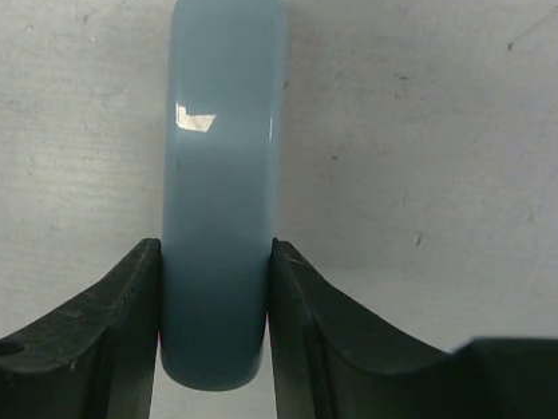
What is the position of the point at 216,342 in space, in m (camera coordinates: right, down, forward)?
(-0.016, 0.033, 0.134)

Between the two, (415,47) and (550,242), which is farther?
(550,242)

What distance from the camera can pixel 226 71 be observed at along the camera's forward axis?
0.122 metres

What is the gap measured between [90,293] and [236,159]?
47 millimetres

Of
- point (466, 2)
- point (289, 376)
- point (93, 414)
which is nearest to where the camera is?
point (93, 414)

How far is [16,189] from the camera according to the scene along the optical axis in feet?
0.545

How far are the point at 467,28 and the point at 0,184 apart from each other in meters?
0.156

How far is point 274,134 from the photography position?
0.414 ft

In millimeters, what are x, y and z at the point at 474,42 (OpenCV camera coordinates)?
(60, -52, 166)

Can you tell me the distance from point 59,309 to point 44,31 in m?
0.098

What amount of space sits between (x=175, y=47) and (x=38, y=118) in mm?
65

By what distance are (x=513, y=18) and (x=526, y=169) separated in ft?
0.163

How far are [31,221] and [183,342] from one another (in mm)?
76

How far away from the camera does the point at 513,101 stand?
174 millimetres

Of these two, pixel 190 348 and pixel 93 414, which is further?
pixel 190 348

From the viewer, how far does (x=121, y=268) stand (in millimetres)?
114

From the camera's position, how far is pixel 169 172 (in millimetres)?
126

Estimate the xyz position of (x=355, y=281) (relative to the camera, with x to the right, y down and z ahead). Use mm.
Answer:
(26, 25, 192)

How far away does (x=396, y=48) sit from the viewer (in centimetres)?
16.4

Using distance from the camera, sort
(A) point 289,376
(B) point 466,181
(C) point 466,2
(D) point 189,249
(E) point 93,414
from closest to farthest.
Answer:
1. (E) point 93,414
2. (A) point 289,376
3. (D) point 189,249
4. (C) point 466,2
5. (B) point 466,181

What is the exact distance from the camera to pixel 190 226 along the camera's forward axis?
0.128m

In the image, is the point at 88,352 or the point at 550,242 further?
the point at 550,242

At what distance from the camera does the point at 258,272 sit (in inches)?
5.18
